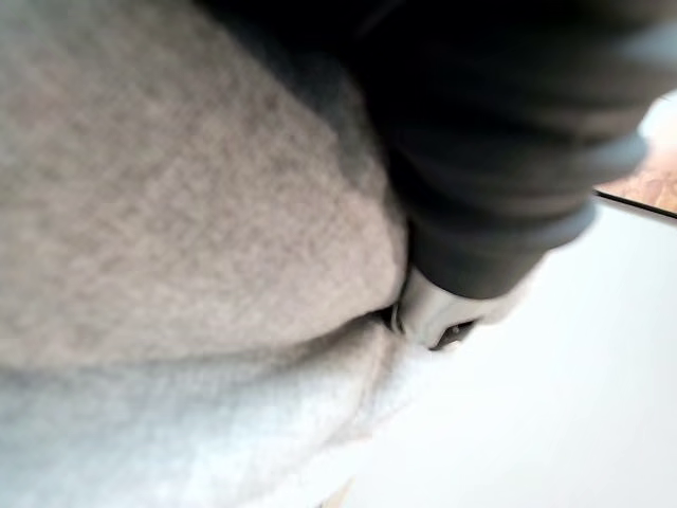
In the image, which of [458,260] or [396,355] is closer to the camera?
[458,260]

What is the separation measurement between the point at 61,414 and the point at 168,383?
0.55 inches

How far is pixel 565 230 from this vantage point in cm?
6.1

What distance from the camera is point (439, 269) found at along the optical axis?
0.07 m

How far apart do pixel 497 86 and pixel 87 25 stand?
0.05m

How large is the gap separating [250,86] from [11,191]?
3.3 cm

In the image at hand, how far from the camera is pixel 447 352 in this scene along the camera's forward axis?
0.298ft

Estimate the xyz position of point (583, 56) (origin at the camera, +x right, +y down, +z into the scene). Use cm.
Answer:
(3.0, -2.6, 4.0)

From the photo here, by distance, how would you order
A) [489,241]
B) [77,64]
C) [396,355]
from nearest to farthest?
[77,64] < [489,241] < [396,355]

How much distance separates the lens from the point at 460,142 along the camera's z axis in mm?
51

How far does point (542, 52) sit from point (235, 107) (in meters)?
0.04

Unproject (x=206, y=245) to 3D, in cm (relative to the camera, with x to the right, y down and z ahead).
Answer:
(-2.2, -0.3, 5.1)

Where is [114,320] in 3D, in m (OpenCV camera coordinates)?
(-0.044, 0.011, 0.060)

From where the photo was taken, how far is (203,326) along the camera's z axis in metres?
0.06

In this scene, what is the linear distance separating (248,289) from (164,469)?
0.03 m

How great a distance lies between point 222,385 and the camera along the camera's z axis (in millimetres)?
61

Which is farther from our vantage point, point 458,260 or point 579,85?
point 458,260

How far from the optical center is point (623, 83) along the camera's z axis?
42 millimetres

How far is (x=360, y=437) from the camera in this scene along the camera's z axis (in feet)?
0.30

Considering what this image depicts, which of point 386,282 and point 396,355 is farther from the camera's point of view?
point 396,355

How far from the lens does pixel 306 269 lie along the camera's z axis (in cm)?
6.0

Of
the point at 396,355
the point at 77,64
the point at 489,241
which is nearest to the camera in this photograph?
the point at 77,64
